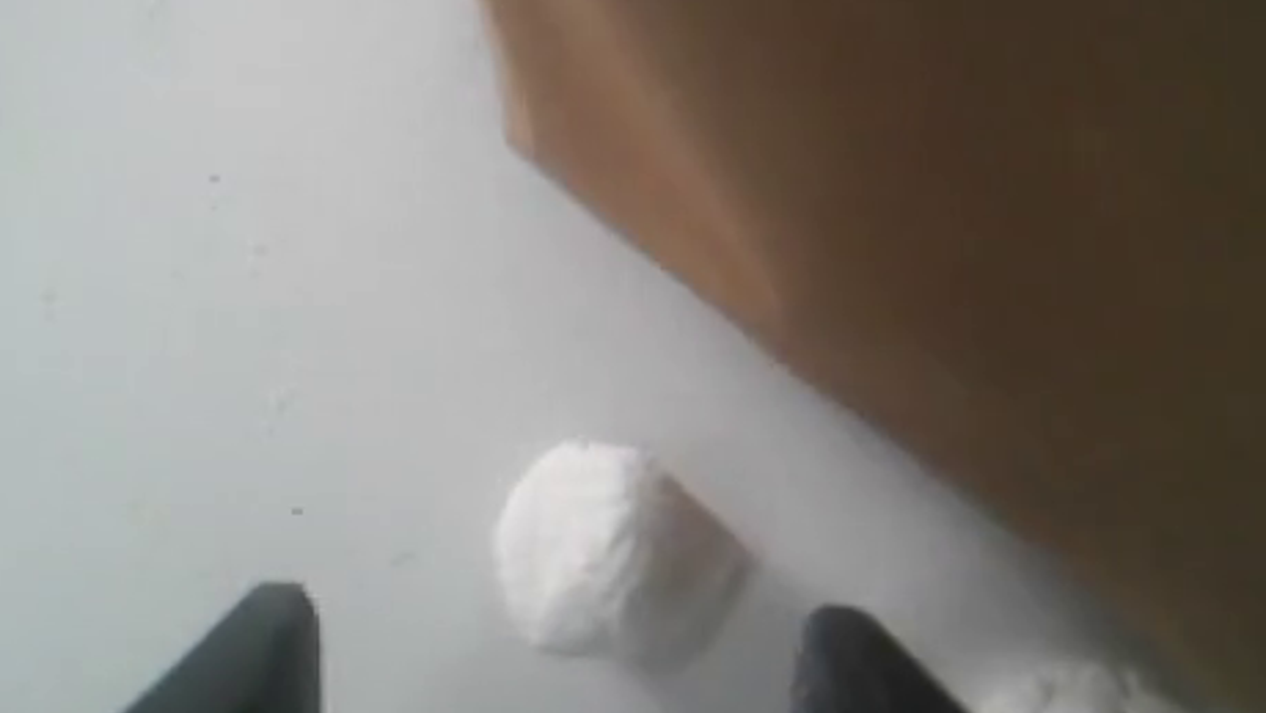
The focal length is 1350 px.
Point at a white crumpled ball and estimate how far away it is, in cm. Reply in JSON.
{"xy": [620, 546], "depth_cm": 12.6}
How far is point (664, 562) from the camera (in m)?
0.13
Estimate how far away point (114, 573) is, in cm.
14.7
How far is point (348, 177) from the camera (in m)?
0.15
